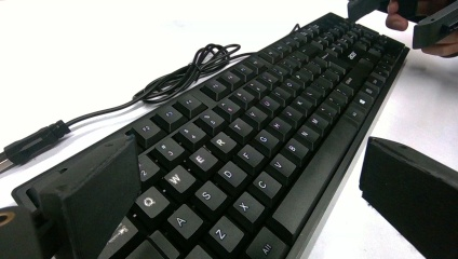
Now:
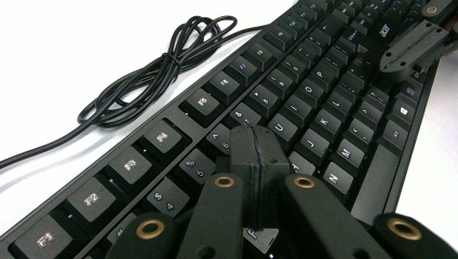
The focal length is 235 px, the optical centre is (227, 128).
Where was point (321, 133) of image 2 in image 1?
[297, 109]
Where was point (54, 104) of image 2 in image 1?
[116, 90]
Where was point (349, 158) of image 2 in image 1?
[317, 124]
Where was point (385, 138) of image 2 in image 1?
[346, 115]
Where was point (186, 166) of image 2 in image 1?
[204, 118]
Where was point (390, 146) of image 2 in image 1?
[349, 120]
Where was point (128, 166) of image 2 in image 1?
[168, 114]
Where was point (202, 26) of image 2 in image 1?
[215, 50]
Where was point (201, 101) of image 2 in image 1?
[214, 86]
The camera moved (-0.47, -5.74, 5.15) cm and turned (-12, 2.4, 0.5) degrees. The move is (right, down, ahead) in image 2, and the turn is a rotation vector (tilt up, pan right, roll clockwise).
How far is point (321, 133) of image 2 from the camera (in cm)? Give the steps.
Same point in image 1: (297, 109)
Lens distortion: small
Without the rotation = (297, 109) rotated by (12, -2.4, -0.5) degrees = (289, 58)
Shift in y = 58 - 133 = -75 px
Pixels from centre = 58 - 128 = -70 px
Depth = (focal length * move down - pixels from centre * move ahead) / shift = (235 * (-5.74) - (-70) * 5.15) / (-75) = (-1348.9 - (-360.5)) / (-75) = -988.4 / (-75) = 13.2 cm
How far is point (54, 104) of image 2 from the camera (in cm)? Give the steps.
Same point in image 1: (116, 90)
Lens distortion: small
Without the rotation = (116, 90) rotated by (12, -2.4, -0.5) degrees = (96, 37)
Shift in y = 37 - 104 = -67 px
Pixels from centre = 37 - 128 = -91 px
Depth = (focal length * move down - pixels from centre * move ahead) / shift = (235 * (-5.74) - (-91) * 5.15) / (-67) = (-1348.9 - (-468.65)) / (-67) = -880.25 / (-67) = 13.1 cm
